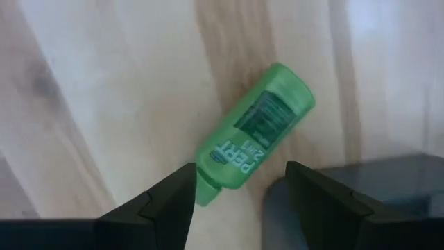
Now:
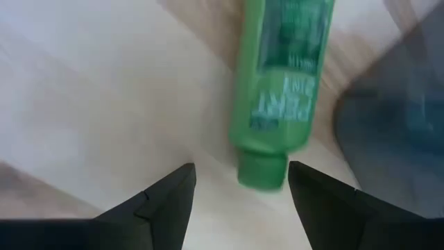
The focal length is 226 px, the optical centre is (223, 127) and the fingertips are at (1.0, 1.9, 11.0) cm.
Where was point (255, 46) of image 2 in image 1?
[242, 112]
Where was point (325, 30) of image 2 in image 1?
[286, 128]
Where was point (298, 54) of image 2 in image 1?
[262, 133]
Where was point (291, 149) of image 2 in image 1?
[224, 184]
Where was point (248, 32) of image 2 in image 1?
[243, 102]
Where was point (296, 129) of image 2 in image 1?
[235, 174]
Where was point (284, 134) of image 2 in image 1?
[226, 172]
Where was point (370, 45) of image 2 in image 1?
[320, 156]
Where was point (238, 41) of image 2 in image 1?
[237, 101]
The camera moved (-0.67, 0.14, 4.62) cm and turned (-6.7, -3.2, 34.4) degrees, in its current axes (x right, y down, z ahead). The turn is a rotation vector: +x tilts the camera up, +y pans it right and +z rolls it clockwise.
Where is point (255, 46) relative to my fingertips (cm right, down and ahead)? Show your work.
Match in image 1: (242, 112)
Lens distortion: small
With the camera's turn undone = (242, 112) rotated by (6.7, 3.2, -34.4) degrees = (235, 74)
Parallax in y = 74 - 46 = 28 px
Pixels from centre = 74 - 127 = -53 px
Depth = (focal length · move down - pixels from centre · move ahead) / parallax = (226 · 0.14 - (-53) · 4.62) / 28 = (31.64 - (-244.86)) / 28 = 276.5 / 28 = 9.9 cm
Right of the camera = (x - centre x) · depth / focal length = (255 - 223) · 9.9 / 226 = 1.4 cm
Down from the camera = (y - centre y) · depth / focal length = (46 - 127) · 9.9 / 226 = -3.5 cm
Offset = (right, down, depth) - fingertips = (1.4, -3.5, 9.9) - (1.0, 1.9, 11.0) = (0.4, -5.4, -1.1) cm
If I closed now, would that point be between the fingertips? no
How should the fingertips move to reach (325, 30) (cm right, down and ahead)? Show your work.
Match in image 1: (286, 128)
Lens distortion: small
With the camera's turn undone = (286, 128) rotated by (6.7, 3.2, -34.4) degrees = (281, 62)
Parallax in x = 281 - 325 = -44 px
Pixels from centre = 281 - 223 = 58 px
Depth = (focal length · move right - pixels from centre · move ahead) / parallax = (226 · (-0.67) - 58 · 4.62) / (-44) = (-151.42 - 267.96) / (-44) = -419.38 / (-44) = 9.5 cm
Right of the camera = (x - centre x) · depth / focal length = (325 - 223) · 9.5 / 226 = 4.3 cm
Down from the camera = (y - centre y) · depth / focal length = (30 - 127) · 9.5 / 226 = -4.1 cm
Offset = (right, down, depth) - fingertips = (4.3, -4.1, 9.5) - (1.0, 1.9, 11.0) = (3.3, -6.0, -1.5) cm
If I closed now, would that point be between the fingertips? no
